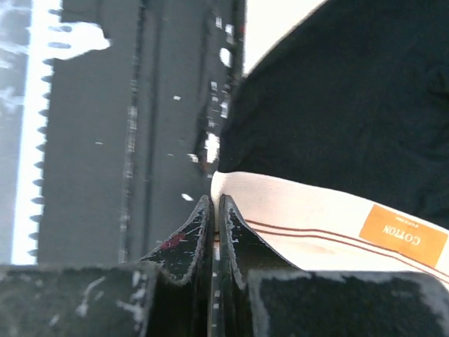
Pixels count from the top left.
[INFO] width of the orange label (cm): 2.3
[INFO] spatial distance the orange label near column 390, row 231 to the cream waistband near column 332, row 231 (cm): 3.9
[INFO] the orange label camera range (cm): 21.1
